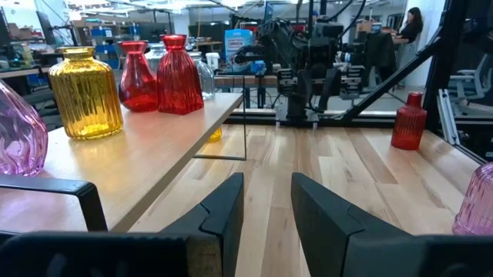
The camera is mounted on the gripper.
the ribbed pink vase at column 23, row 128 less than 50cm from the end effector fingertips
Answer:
Yes.
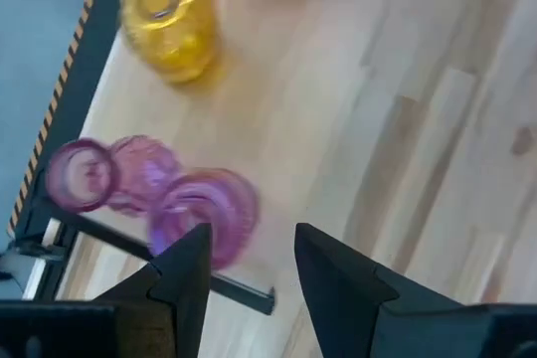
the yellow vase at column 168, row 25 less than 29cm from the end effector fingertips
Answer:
Yes.
